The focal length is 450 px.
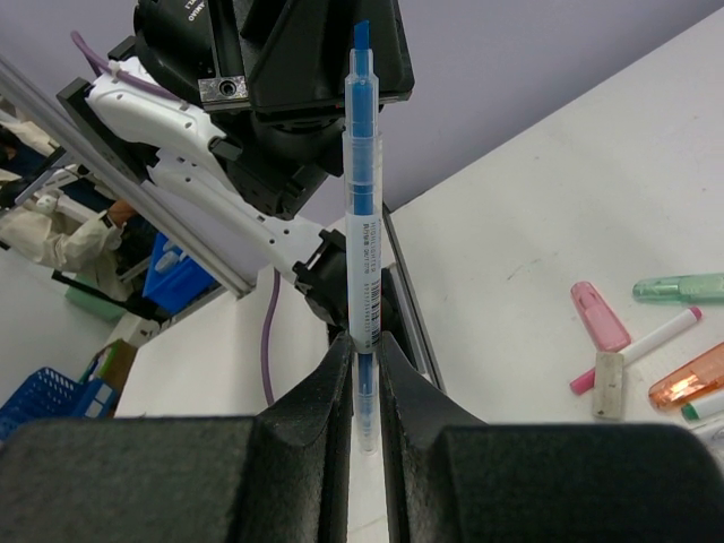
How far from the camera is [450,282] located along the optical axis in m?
0.56

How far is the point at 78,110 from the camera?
39.6cm

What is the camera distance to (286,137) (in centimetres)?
24.8

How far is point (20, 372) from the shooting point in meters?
2.27

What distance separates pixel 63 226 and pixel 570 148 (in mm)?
1485

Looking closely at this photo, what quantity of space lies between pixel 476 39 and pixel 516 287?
0.39m

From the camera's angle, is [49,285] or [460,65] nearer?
[460,65]

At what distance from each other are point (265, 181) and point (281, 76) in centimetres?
15.3

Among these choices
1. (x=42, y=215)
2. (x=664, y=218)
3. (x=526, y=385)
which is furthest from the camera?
(x=42, y=215)

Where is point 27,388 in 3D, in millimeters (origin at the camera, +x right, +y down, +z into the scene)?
(-1644, 527, 2104)

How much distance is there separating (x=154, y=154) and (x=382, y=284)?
12.64 inches

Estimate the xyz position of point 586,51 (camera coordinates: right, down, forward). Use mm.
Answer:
(330, -347, 672)

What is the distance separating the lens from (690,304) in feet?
1.25

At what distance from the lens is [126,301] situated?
1.58 meters

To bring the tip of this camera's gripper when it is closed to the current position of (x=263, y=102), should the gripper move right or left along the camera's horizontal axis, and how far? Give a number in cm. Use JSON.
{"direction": "left", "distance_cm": 3.4}

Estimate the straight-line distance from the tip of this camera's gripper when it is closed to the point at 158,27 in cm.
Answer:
20.3

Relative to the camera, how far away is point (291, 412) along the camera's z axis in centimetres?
8.3

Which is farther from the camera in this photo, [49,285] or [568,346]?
[49,285]

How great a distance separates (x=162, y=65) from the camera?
0.24 meters

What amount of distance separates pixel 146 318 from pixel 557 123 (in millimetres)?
1677

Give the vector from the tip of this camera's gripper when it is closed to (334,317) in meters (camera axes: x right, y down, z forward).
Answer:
(-0.039, 0.025, 0.343)

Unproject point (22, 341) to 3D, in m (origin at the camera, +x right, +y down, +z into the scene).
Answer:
(-1.862, 0.334, 2.344)

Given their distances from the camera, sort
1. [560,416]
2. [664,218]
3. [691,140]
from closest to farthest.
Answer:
[560,416], [664,218], [691,140]

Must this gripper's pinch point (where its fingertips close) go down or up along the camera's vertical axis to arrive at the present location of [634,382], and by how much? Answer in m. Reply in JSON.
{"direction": "down", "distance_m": 0.069}

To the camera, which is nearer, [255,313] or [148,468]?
[148,468]

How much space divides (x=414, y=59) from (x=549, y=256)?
0.36m

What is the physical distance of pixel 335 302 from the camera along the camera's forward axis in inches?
18.54
